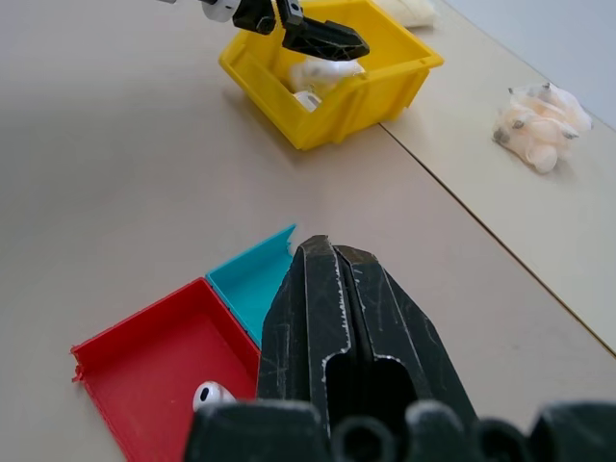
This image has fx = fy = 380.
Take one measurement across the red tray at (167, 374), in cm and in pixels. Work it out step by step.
Actual span ≈ 7.8 cm
Edges: (104, 419), (240, 325)
Apparent span = √((240 - 104)² + (419 - 325)²) = 165 px
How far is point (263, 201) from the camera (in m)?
0.298
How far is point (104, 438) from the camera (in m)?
0.181
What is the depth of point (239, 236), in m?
0.272
